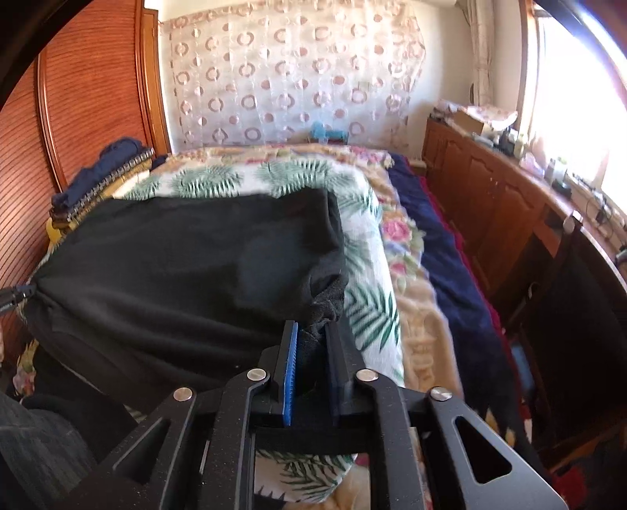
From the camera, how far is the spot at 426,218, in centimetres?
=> 85.9
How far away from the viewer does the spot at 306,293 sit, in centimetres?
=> 19.4
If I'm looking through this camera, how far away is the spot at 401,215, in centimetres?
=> 86.3
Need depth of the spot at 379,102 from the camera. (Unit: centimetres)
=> 164.0
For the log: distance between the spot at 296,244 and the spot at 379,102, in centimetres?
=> 203.3
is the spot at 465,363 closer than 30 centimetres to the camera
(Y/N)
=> N
